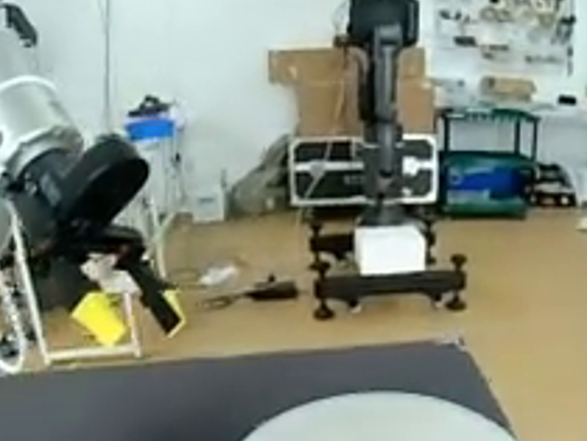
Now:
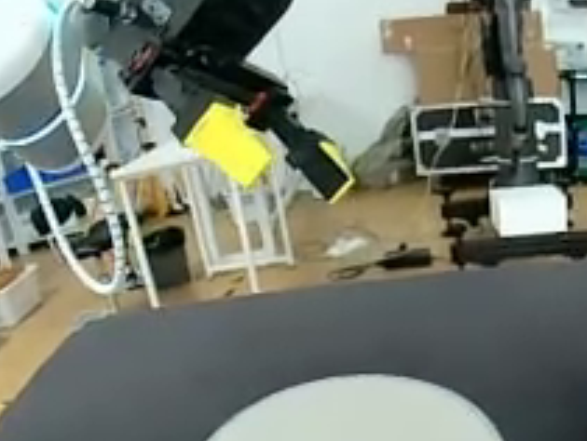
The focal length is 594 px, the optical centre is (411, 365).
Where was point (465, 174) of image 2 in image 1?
[337, 206]
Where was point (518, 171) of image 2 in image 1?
[382, 212]
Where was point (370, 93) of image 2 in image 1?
[253, 120]
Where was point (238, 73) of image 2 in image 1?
[108, 240]
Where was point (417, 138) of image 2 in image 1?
[294, 168]
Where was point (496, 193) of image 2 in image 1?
[360, 232]
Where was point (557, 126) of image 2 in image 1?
[429, 163]
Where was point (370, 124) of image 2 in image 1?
[251, 150]
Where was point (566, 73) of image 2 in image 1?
[442, 111]
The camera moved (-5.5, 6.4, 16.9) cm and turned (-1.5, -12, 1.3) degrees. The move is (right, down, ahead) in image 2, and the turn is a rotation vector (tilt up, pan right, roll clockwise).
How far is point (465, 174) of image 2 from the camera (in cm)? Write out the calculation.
In image 1: (337, 206)
Lens distortion: too large to triangulate
Estimated depth ~ 330.3 cm
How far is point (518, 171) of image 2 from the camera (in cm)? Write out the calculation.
In image 1: (382, 212)
Lens distortion: too large to triangulate
Estimated depth ~ 239.9 cm
